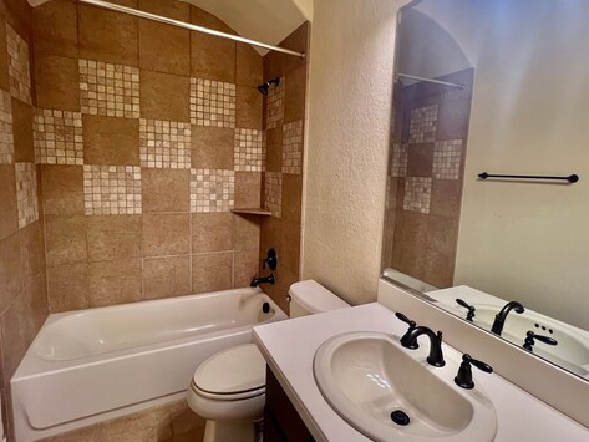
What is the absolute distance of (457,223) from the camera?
110 centimetres

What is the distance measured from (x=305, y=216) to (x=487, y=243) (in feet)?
3.62

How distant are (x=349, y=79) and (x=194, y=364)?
1795 mm

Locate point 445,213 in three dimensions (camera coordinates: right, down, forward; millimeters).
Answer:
(574, -31, 1150)

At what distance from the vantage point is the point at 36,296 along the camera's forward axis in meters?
1.93

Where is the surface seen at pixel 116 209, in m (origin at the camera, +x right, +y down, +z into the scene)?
(-1.21, -0.08, 2.21)

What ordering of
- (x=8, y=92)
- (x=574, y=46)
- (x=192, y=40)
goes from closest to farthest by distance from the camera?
(x=574, y=46) → (x=8, y=92) → (x=192, y=40)

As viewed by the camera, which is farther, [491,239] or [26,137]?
[26,137]

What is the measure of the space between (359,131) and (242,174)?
1.31 metres

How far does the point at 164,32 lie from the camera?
213cm

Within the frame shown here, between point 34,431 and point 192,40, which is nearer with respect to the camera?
point 34,431

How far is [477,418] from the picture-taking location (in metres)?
0.67

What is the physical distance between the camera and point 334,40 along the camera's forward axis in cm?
158

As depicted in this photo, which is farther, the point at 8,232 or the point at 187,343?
the point at 187,343

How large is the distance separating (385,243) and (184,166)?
164 centimetres

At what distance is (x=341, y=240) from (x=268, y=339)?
0.74 meters

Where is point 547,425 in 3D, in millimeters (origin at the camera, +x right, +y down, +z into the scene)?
(556, 446, 669)

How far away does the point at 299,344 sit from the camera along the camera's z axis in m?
0.97

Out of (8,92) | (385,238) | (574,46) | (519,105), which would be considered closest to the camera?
(574,46)

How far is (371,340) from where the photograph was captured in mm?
1027

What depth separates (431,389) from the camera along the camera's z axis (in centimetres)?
84

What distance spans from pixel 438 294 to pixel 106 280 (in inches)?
84.7

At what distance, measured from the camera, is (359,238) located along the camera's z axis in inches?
57.8
